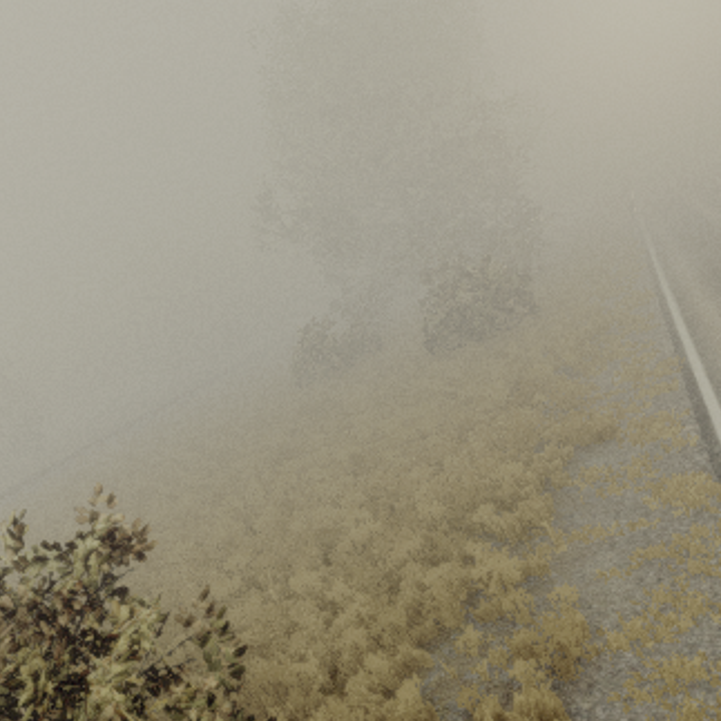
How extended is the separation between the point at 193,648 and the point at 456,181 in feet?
98.8

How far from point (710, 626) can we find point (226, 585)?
7705 mm

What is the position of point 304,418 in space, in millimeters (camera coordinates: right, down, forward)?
(-2136, 2220, 26235)

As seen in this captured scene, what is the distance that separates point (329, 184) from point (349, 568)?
3261cm

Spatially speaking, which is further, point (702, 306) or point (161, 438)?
point (161, 438)

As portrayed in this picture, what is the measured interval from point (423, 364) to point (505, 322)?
459 centimetres

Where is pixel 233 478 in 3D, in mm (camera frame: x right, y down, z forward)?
(-3946, 3687, 21462)

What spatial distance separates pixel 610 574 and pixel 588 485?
10.3 feet

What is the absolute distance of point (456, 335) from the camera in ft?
104

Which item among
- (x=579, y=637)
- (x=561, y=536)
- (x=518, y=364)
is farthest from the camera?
(x=518, y=364)

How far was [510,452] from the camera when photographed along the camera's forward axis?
1435 cm

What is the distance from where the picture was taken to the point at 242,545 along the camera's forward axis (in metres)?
14.6

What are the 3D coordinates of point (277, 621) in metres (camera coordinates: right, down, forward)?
(-1.24, 3.98, 10.36)

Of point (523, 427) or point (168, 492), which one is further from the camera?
point (168, 492)

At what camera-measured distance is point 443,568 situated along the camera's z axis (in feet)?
34.5

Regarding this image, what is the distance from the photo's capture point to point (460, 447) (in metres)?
16.0

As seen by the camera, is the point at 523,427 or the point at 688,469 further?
the point at 523,427

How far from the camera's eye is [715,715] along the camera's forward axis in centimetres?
632

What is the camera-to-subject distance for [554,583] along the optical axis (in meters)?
9.35

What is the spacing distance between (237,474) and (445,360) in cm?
882

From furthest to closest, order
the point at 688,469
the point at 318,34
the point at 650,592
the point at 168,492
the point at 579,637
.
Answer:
the point at 318,34
the point at 168,492
the point at 688,469
the point at 650,592
the point at 579,637
